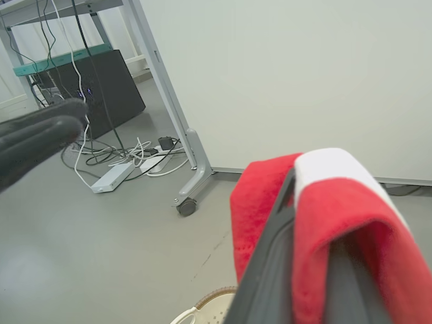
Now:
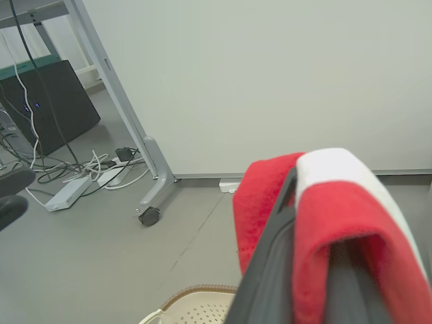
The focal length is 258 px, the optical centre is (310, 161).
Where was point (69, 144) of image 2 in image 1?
[116, 129]
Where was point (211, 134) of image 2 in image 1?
[251, 130]
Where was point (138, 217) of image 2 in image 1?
[176, 206]
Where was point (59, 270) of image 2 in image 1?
[100, 251]
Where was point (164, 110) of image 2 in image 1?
[208, 103]
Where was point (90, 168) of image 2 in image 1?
[134, 154]
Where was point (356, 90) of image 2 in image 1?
[408, 93]
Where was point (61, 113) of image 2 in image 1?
[111, 100]
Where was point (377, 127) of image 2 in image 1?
[427, 135]
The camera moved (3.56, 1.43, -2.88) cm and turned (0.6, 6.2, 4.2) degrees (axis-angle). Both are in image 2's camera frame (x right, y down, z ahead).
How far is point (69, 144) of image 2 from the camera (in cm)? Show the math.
Match in image 1: (116, 129)
Lens distortion: too large to triangulate
Estimated depth ≈ 164.6 cm
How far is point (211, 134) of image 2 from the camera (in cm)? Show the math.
Match in image 1: (251, 130)
Lens distortion: small
With the camera's turn undone = (251, 130) rotated by (-0.6, -6.2, -4.2) degrees = (219, 137)
Parallax in x = 219 - 211 = 8 px, too small to triangulate
Estimated depth ≈ 83.9 cm
